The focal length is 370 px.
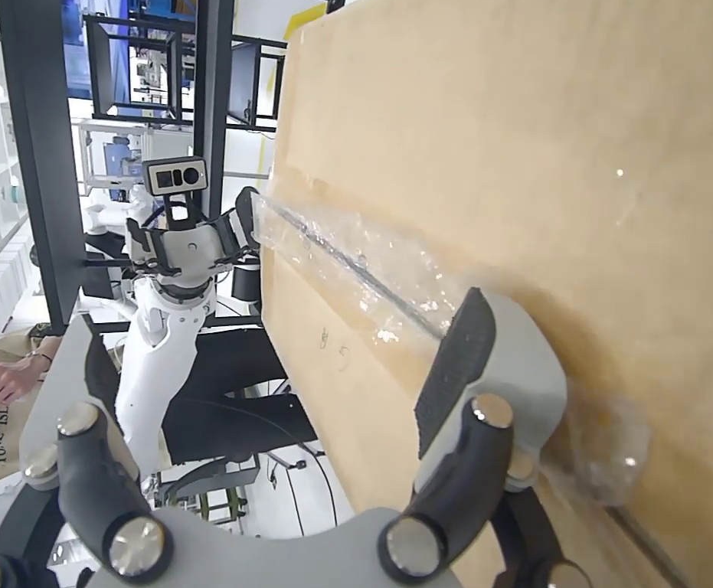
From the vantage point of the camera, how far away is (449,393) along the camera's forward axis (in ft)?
0.279

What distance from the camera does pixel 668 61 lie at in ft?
0.245

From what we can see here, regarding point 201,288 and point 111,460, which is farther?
point 201,288

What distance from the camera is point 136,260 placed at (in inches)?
11.79

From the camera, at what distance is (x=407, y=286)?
14.2 centimetres

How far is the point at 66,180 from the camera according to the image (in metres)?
0.674

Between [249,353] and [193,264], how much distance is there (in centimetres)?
63.7

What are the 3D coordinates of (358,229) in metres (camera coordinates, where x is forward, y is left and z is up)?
(0.169, 0.000, 0.027)

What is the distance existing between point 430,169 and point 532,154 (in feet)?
0.125

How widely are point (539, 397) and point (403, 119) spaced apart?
0.333 ft

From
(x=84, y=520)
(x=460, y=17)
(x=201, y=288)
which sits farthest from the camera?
(x=201, y=288)

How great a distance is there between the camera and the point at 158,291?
0.399 metres

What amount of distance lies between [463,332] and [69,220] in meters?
0.897

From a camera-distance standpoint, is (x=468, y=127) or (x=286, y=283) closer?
(x=468, y=127)

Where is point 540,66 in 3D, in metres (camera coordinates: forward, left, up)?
(0.087, -0.042, 0.051)

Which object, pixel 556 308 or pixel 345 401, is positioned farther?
pixel 345 401

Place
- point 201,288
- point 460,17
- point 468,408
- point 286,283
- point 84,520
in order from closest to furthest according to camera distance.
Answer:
point 84,520 < point 468,408 < point 460,17 < point 286,283 < point 201,288

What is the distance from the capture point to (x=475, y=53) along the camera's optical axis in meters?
0.103

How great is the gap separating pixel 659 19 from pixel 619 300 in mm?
57

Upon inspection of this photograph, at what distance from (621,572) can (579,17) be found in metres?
0.115

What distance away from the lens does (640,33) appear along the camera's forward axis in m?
0.078

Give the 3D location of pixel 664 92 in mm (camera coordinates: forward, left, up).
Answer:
(76, -61, 39)

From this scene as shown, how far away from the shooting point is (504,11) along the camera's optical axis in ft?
0.306
